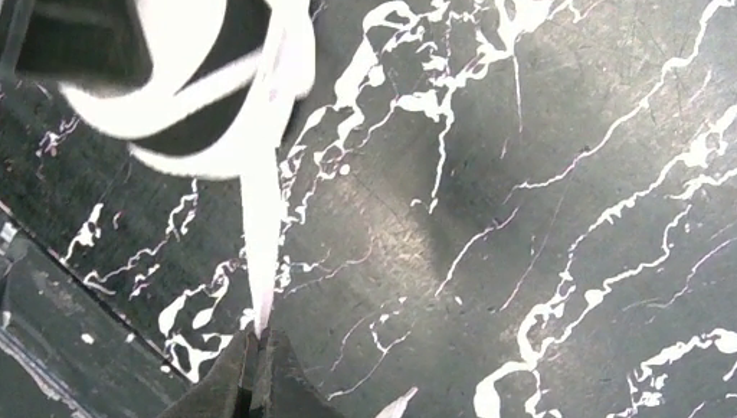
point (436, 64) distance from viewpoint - 0.277 m.
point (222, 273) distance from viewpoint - 0.314 m.
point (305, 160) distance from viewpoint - 0.295 m.
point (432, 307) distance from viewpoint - 0.297 m.
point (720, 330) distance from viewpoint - 0.277 m.
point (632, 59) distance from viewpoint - 0.264 m.
